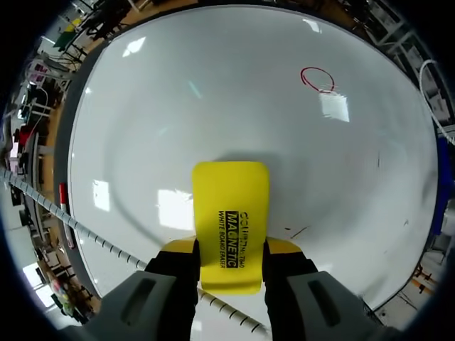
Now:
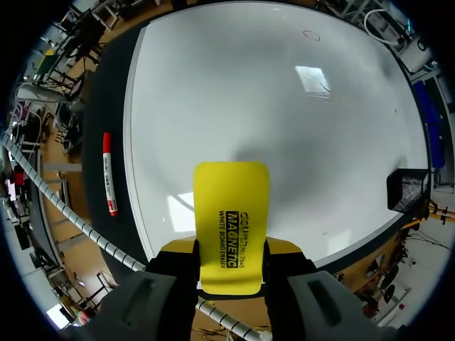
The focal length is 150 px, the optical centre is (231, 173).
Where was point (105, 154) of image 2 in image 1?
[62, 204]
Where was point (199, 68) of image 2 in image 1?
[107, 153]
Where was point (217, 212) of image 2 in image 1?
moved
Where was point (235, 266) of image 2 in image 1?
moved
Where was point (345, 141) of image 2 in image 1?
hidden
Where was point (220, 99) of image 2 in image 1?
[118, 211]
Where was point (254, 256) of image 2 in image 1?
moved
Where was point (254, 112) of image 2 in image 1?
[147, 241]
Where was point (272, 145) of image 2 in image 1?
hidden
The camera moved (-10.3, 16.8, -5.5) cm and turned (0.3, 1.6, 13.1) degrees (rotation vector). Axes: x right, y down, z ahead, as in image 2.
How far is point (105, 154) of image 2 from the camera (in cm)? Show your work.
Same point in image 1: (62, 204)
Lens distortion: too large to triangulate
Depth ≈ 18.5 cm
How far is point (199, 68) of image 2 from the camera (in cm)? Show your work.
Same point in image 1: (107, 153)
Lens distortion: too large to triangulate
Depth ≈ 18.1 cm
